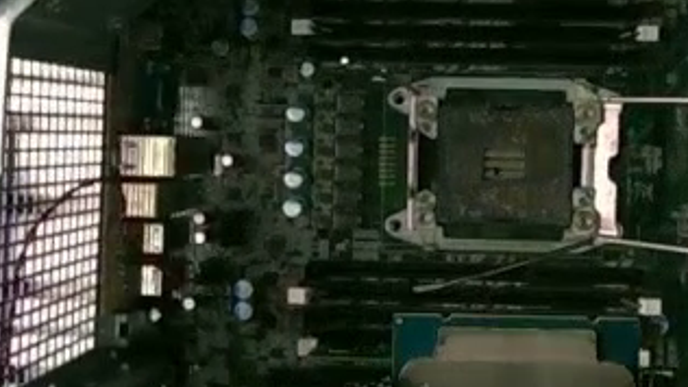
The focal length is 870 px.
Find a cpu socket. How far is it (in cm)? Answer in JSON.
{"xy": [499, 151], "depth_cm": 37.9}
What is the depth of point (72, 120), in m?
0.326
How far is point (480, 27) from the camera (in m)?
0.382
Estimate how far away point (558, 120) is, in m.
0.377
